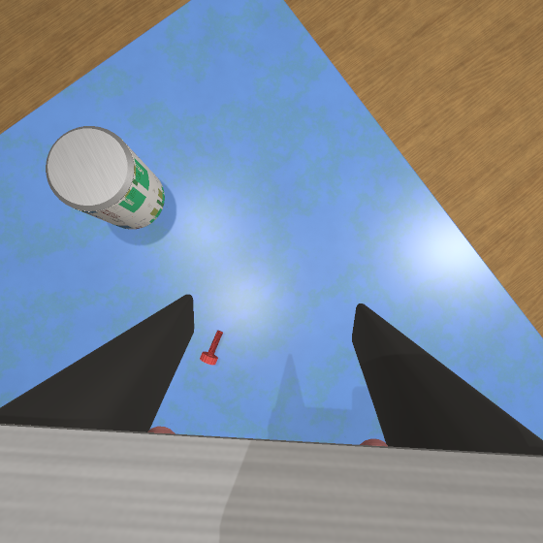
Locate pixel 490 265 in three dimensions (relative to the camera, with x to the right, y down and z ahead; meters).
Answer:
(0.840, -0.024, 1.316)

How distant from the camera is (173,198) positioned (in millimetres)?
402

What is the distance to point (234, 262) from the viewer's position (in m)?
0.40

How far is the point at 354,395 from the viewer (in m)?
0.41

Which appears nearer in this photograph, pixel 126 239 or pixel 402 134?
pixel 126 239

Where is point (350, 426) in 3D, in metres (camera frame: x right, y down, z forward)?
(0.093, 0.183, 0.405)

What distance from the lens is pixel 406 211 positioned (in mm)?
416

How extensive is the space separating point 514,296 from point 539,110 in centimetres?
73.9

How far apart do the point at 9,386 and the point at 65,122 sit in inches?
12.13

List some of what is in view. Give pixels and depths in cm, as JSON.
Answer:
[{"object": "bolt", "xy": [211, 350], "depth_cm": 38.7}, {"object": "can", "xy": [104, 177], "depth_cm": 29.0}]

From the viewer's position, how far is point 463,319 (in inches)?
16.36

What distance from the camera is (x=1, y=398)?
38.6 cm

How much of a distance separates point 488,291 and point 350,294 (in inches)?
6.71

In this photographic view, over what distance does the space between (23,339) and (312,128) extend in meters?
0.41

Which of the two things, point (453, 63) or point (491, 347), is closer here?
point (491, 347)

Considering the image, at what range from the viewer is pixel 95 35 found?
126.4 centimetres

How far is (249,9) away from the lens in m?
0.41
